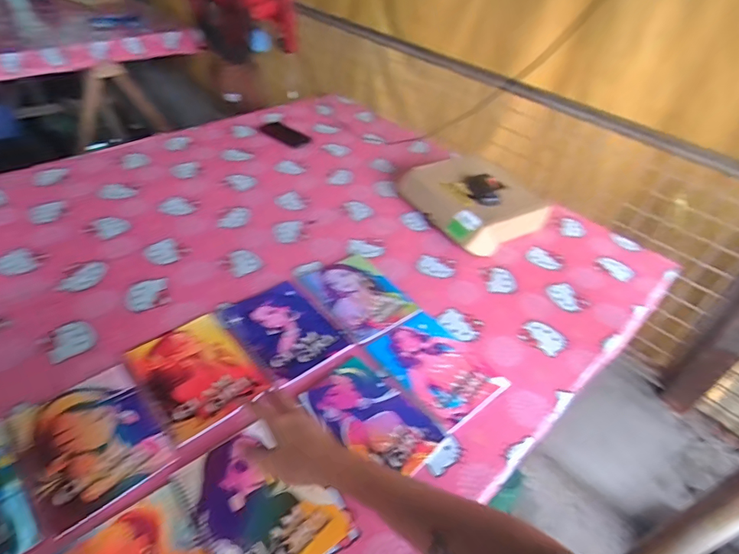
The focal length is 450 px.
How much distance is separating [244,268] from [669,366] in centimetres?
118.8

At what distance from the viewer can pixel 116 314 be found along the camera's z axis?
0.797 m

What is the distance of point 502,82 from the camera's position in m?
1.255

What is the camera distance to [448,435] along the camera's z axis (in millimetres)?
668

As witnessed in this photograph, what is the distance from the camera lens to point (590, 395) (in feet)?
4.572

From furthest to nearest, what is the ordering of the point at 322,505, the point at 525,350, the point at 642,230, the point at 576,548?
the point at 576,548 → the point at 642,230 → the point at 525,350 → the point at 322,505

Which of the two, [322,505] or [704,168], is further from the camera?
[704,168]

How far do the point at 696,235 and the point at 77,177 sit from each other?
4.932 ft

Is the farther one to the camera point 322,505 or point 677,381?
point 677,381

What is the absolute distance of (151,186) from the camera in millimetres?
1112

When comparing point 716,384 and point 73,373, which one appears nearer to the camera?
point 73,373

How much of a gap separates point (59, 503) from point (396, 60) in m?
1.824

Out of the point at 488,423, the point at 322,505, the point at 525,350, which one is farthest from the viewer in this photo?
the point at 525,350

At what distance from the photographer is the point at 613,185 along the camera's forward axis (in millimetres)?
1177

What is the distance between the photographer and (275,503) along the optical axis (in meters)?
0.573

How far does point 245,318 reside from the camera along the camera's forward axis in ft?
2.639

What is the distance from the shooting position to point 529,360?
79.1cm

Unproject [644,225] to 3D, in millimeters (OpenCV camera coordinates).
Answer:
(710, -133, 1162)

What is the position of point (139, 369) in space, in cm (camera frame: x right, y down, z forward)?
(-35.6, 14.4, 69.8)

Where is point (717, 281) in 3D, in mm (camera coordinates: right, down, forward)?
(849, 12, 1099)

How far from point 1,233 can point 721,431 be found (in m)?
1.840

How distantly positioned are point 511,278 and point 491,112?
25.71 inches

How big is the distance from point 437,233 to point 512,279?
20.2 cm
